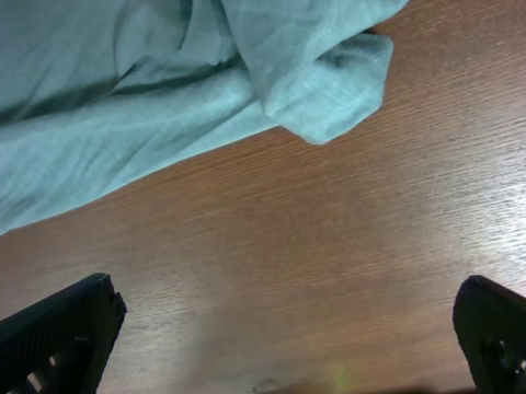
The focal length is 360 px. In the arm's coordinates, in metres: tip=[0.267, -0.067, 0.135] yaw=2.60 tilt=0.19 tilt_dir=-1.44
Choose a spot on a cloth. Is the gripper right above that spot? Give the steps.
Cloth: at (98, 88)
Going straight down, the gripper lands at: (314, 187)
Error right in the image ≈ -0.140 m
Error up in the image ≈ 0.063 m
Image right, in the arm's axes = (cos(yaw), sin(yaw)) = (cos(2.60), sin(2.60)) = (-0.857, 0.516)
Image up, in the arm's axes = (-sin(yaw), cos(yaw)) = (-0.516, -0.857)
Move = error right * image right + error up * image up = -0.140 * (-0.857, 0.516) + 0.063 * (-0.516, -0.857) = (0.087, -0.126) m
Target = tip + move = (0.267, -0.067) + (0.087, -0.126) = (0.354, -0.193) m
Length of the move = sqrt(0.087^2 + (-0.126)^2) = 0.153 m
Lined up (within 0.02 m)? 0.153 >= 0.02, so no
